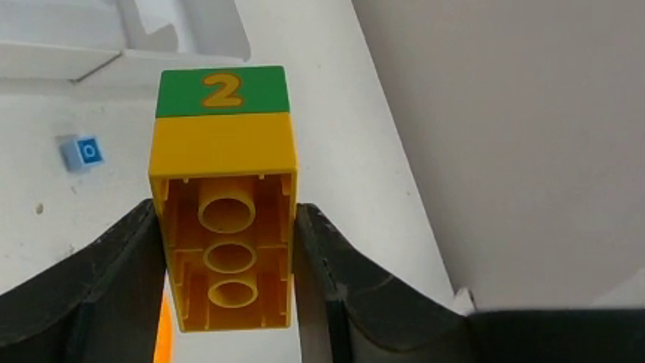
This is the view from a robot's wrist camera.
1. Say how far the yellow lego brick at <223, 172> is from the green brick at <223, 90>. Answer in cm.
approx 2.5 centimetres
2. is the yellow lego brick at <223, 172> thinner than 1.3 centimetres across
No.
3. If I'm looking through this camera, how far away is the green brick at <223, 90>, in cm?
13.6 centimetres.
